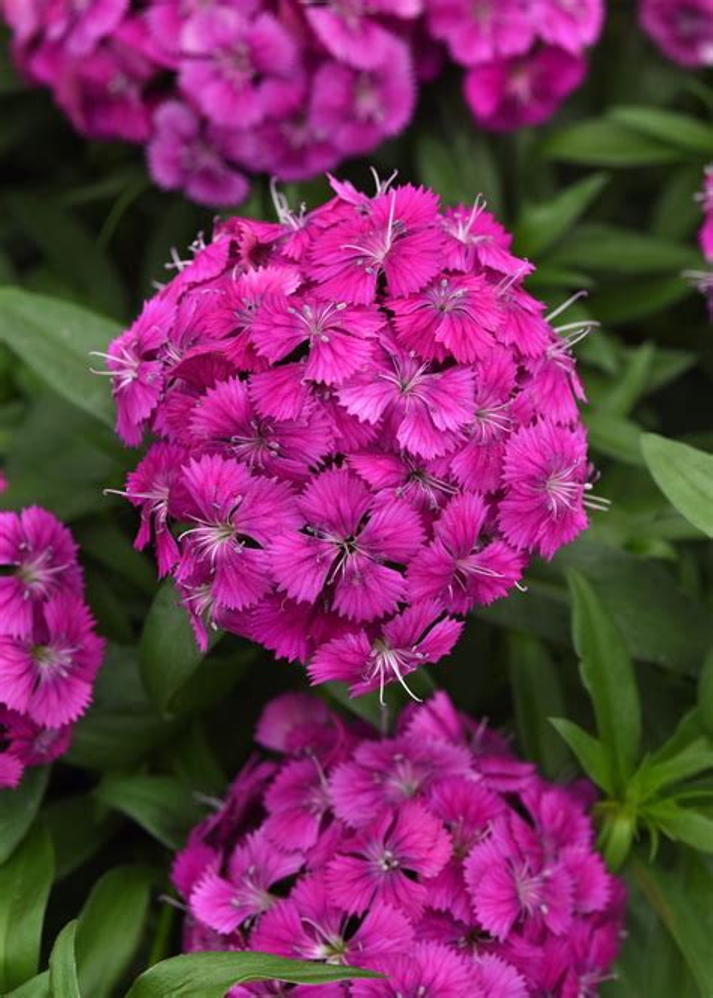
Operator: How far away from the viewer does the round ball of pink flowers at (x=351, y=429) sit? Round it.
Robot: About 29 cm from the camera.
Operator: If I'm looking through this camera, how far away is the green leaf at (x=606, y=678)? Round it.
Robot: 34 cm or so.
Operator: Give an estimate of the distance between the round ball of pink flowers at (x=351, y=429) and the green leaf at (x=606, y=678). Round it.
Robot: Around 8 cm.
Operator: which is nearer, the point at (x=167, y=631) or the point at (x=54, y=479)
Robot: The point at (x=167, y=631) is closer to the camera.
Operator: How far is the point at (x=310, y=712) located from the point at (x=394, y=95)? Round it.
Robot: About 14 cm apart.
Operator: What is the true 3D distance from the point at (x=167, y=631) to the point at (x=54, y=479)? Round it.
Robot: It's about 7 cm.
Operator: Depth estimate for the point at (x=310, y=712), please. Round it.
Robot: Around 35 cm.
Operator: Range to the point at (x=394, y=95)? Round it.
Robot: Its depth is about 41 cm.
